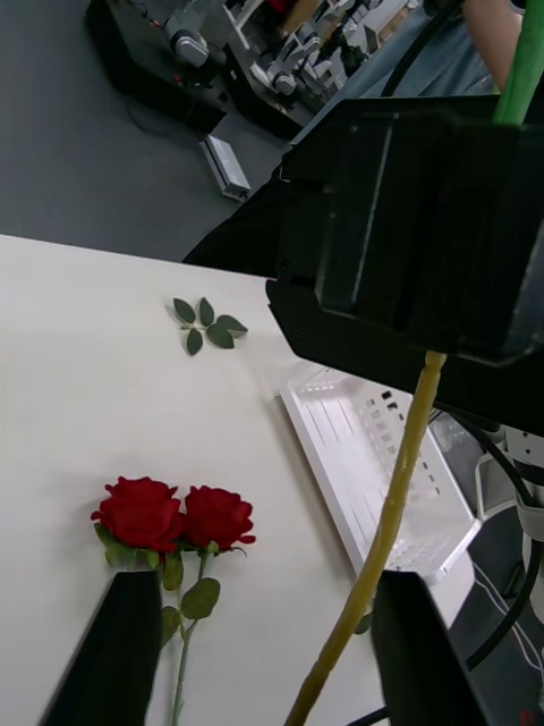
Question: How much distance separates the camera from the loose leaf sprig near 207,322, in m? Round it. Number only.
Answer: 0.7

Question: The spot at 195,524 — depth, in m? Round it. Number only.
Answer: 0.5

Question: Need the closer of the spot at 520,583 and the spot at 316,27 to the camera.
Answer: spot at 520,583

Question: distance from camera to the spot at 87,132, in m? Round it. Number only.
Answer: 2.0

